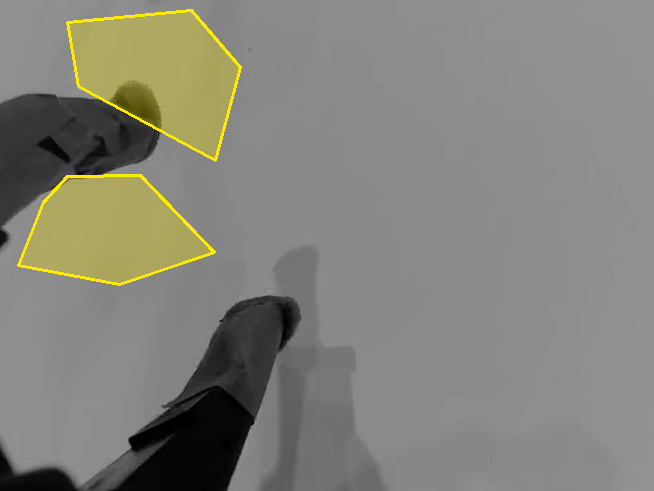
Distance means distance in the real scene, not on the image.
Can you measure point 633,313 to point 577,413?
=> 23 millimetres
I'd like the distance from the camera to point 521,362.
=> 128 millimetres
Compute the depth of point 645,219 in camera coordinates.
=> 120 millimetres
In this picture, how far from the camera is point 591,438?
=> 116 millimetres
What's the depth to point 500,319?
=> 134 millimetres
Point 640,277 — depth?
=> 118 millimetres
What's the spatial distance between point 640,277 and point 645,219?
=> 12 millimetres
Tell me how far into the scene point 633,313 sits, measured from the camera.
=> 117 millimetres
